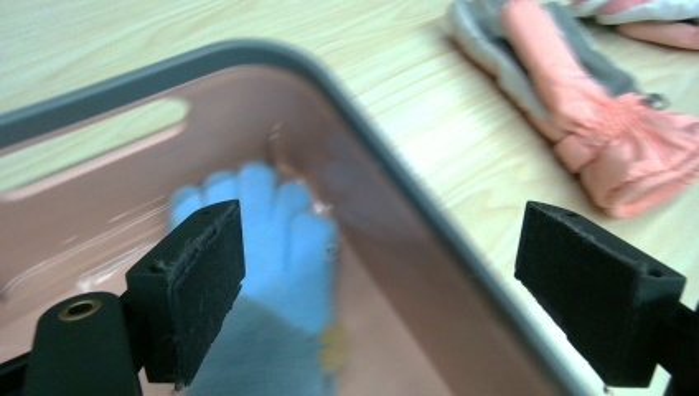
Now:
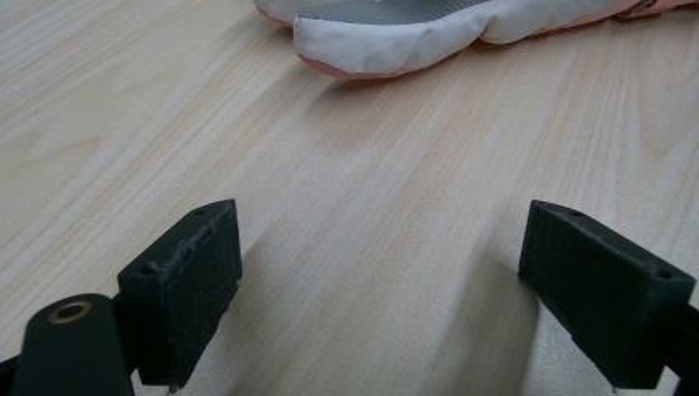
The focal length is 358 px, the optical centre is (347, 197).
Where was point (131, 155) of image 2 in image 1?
hidden
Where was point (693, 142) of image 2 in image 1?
out of view
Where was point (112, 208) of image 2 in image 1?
hidden
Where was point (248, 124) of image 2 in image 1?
hidden
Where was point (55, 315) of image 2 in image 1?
on the gripper
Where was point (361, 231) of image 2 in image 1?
hidden
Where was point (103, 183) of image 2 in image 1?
hidden
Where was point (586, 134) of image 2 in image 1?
out of view
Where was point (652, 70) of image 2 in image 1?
out of view
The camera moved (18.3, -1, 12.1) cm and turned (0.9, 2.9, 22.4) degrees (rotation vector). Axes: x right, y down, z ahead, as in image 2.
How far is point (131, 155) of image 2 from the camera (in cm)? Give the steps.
Same point in image 1: hidden, so can't triangulate
Depth by eye ≈ 12.2 cm
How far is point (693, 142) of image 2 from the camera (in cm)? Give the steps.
Same point in image 1: out of view, so can't triangulate
Depth by eye ≈ 12.5 cm
